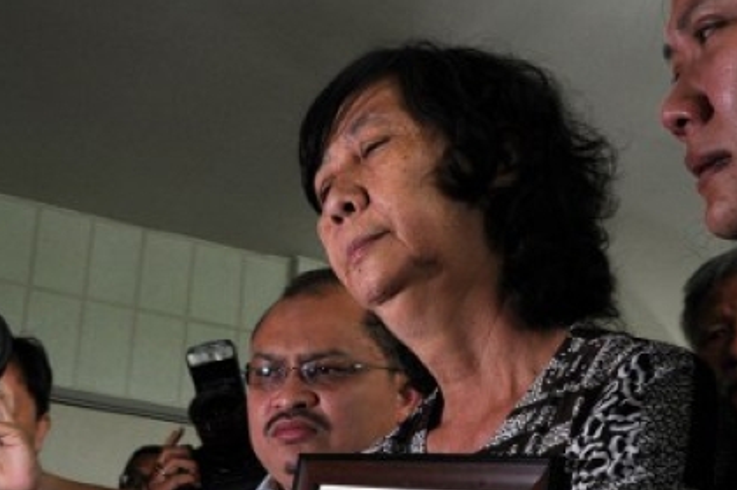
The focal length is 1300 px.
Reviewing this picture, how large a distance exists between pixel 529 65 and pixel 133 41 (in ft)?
7.41

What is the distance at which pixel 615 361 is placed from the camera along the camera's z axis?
2.84ft

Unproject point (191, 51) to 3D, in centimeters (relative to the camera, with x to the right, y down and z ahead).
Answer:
(-45, -49, 334)

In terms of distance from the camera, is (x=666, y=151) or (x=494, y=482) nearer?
(x=494, y=482)

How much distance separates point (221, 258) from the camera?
476cm

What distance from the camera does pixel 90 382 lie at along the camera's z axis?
14.7 feet

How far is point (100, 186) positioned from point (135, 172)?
0.19m

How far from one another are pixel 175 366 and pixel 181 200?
2.20ft

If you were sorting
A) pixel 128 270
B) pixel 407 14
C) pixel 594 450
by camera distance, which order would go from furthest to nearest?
pixel 128 270 > pixel 407 14 > pixel 594 450

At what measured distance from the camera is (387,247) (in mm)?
1035

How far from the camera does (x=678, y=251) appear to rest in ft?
13.8

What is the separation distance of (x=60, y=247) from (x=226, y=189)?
70cm

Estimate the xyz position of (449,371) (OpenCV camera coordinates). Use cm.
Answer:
(6, 10, 102)

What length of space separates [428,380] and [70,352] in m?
3.40

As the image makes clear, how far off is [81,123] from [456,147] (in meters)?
2.87

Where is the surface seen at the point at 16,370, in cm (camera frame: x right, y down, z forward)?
(-61, 22, 223)

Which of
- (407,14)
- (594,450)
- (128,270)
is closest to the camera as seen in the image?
(594,450)

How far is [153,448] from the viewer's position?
3.31m

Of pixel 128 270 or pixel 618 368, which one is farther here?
pixel 128 270

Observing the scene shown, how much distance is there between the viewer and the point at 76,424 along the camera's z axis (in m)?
4.46

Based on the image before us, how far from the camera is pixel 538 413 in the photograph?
2.88ft

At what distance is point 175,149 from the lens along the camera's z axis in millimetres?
3920
